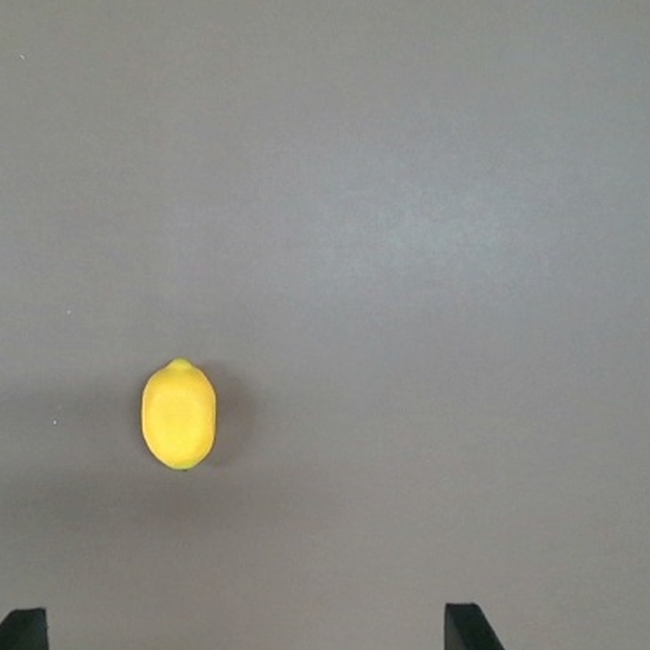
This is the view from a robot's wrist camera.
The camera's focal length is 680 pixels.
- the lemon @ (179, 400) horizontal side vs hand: left
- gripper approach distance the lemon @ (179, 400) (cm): 37.2
